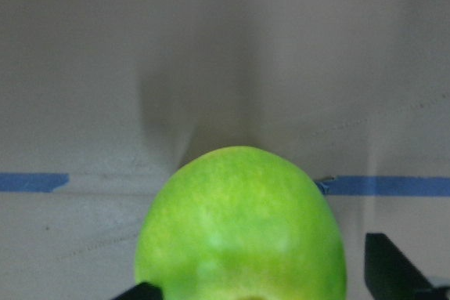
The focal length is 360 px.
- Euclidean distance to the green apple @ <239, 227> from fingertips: 43 millimeters.
